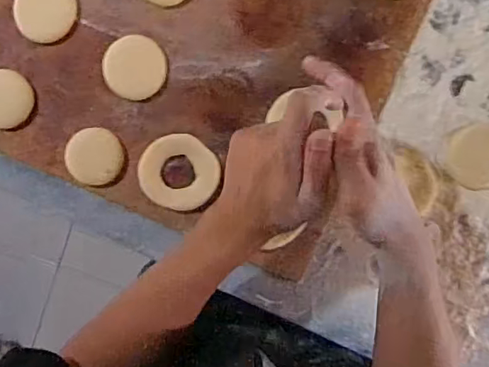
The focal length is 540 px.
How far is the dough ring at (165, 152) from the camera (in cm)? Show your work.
Opposite edges: (136, 172), (221, 172)
Real size ≈ 8.8 cm
Size in the image = 221 − 136 = 85 px
Depth = focal length × real size ÷ size in the image = 540 × 8.8 ÷ 85 = 55.9 cm
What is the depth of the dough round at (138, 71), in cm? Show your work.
Opposite edges: (135, 34), (135, 101)
Real size ≈ 7.1 cm
Size in the image = 101 − 34 = 67 px
Depth = focal length × real size ÷ size in the image = 540 × 7.1 ÷ 67 = 57.2 cm
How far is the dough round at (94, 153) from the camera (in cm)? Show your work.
Opposite edges: (63, 156), (125, 156)
Real size ≈ 6.5 cm
Size in the image = 125 − 63 = 62 px
Depth = focal length × real size ÷ size in the image = 540 × 6.5 ÷ 62 = 56.6 cm
